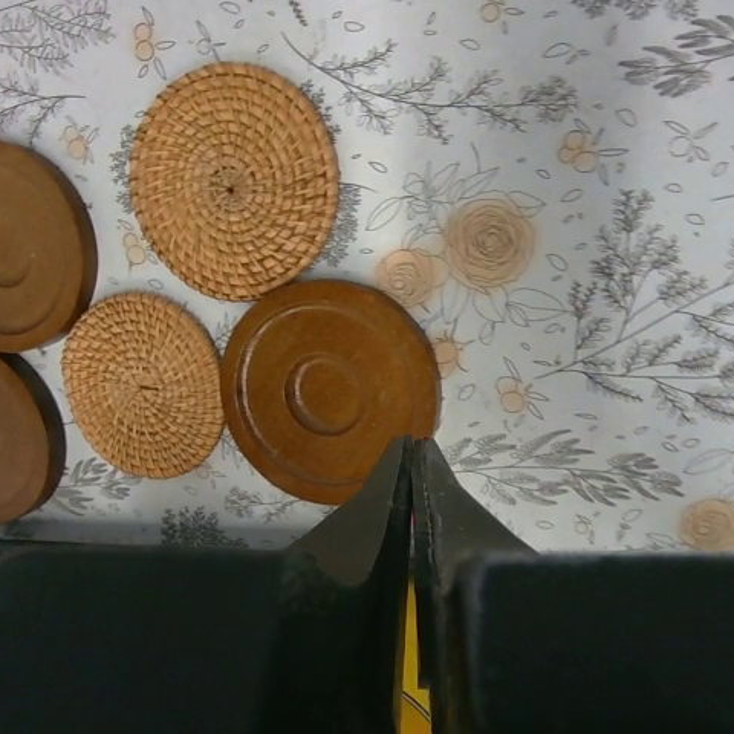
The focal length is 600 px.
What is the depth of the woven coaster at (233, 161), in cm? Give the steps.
Physical span ≈ 10.5 cm
Edges: (183, 76), (286, 281)
Span in the image = √((286 − 183)² + (281 − 76)²) = 229 px
Depth = focal length × physical span ÷ span in the image = 600 × 10.5 ÷ 229 = 27.5 cm
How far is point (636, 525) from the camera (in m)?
0.271
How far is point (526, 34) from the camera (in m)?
0.240
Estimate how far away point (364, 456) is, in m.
0.290
